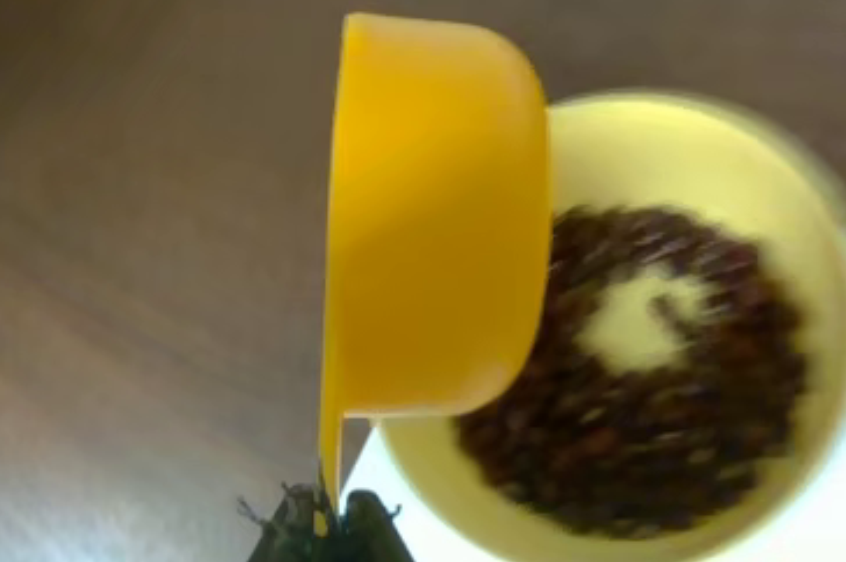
Operator: To fix the centring error on the pale yellow bowl at <651, 147>, should the camera be rotated left or right?
Robot: right
Operator: Which side of the image centre has room free of the pale yellow bowl at <651, 147>, left or right?
Robot: left
